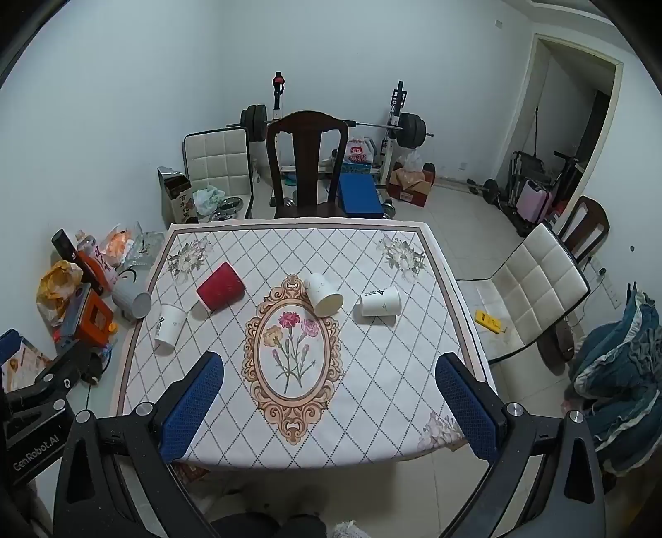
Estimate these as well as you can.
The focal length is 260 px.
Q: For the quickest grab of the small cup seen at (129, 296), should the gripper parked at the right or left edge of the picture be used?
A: left
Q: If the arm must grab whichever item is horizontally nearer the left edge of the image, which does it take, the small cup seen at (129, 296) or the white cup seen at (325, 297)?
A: the small cup
